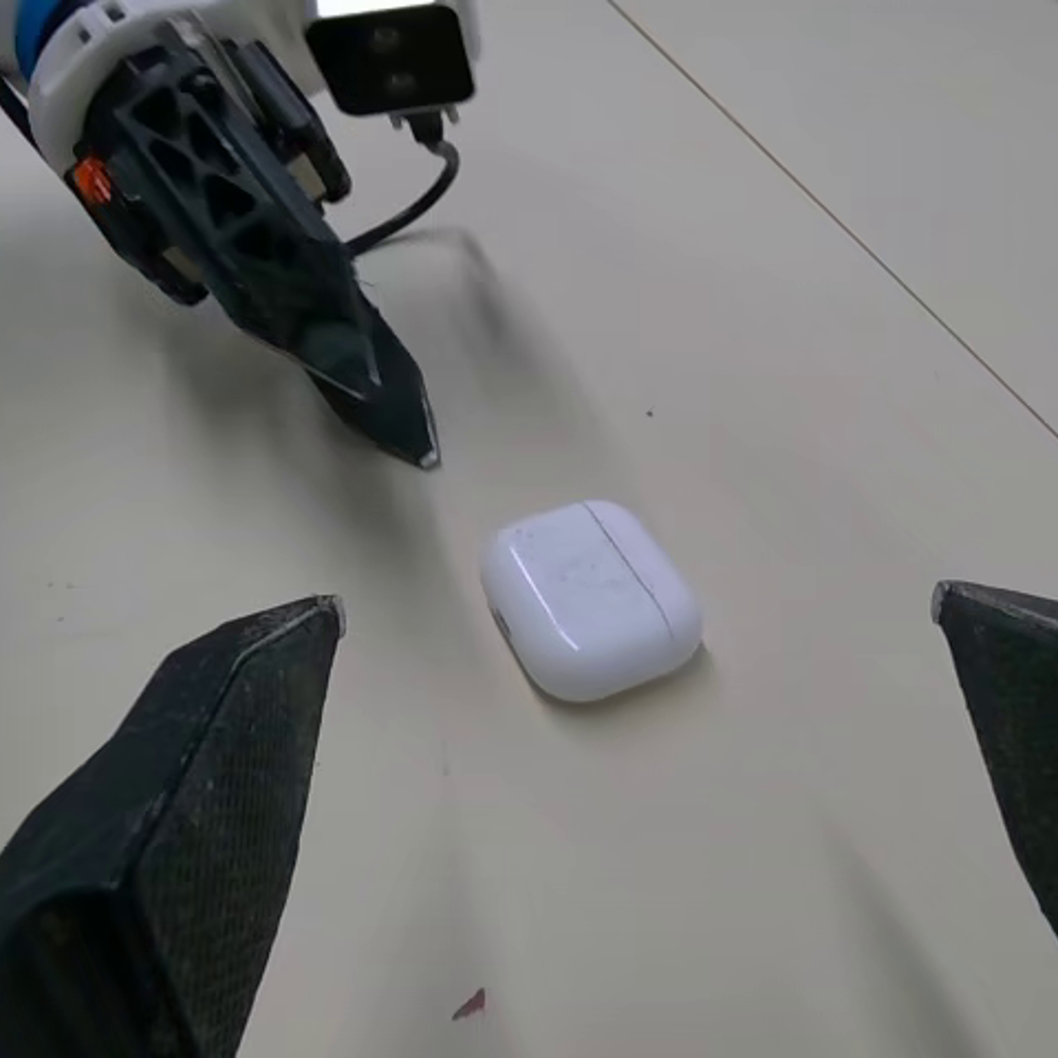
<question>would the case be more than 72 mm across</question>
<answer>No.</answer>
